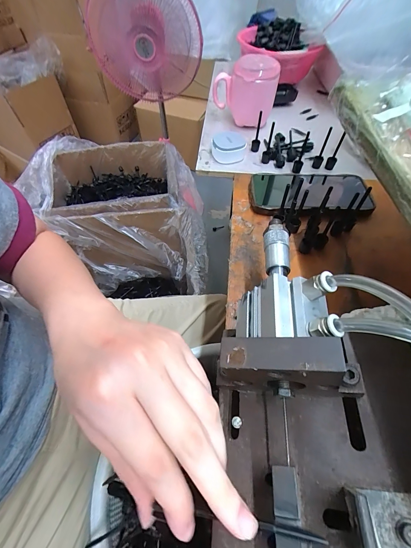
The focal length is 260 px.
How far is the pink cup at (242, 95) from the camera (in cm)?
46.2
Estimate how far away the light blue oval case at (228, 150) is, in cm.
43.3
